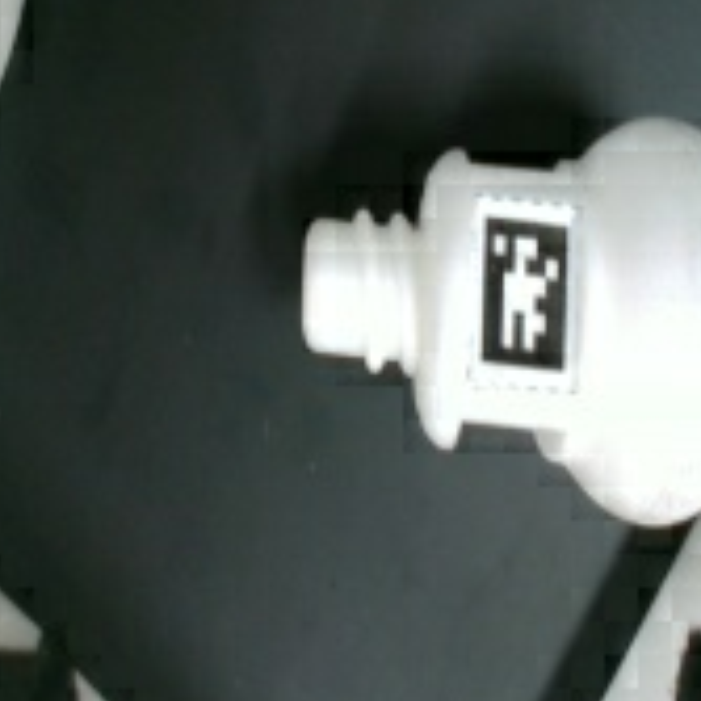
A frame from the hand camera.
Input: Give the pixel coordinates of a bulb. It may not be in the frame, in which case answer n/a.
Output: [560, 304]
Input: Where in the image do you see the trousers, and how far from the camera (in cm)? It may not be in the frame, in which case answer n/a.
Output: n/a
